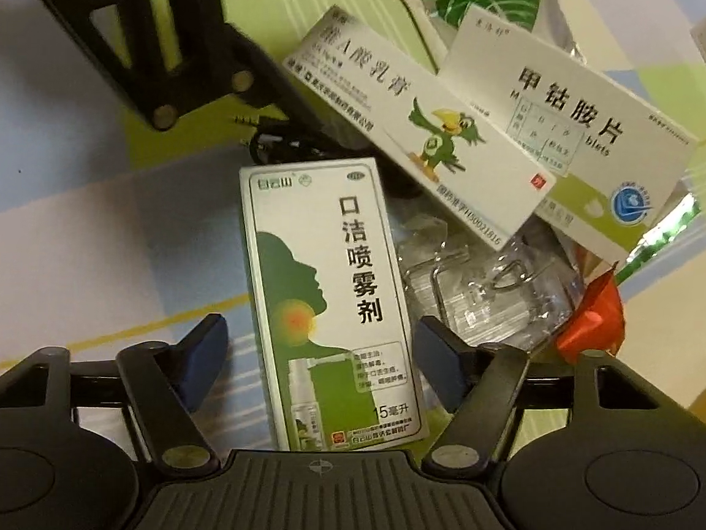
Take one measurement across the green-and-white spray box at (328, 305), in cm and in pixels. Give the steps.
Actual size ≈ 5.1 cm
Opposite edges: (254, 319), (403, 293)
Size in the image = √((403 − 254)² + (319 − 293)²) = 151 px
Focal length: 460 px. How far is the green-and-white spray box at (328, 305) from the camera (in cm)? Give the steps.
Depth = focal length × actual size ÷ size in the image = 460 × 5.1 ÷ 151 = 15.5 cm
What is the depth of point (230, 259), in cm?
17.9
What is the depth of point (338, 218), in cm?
16.1
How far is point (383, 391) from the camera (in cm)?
14.4
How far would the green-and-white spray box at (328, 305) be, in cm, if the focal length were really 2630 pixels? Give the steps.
Depth = focal length × actual size ÷ size in the image = 2630 × 5.1 ÷ 151 = 88.8 cm
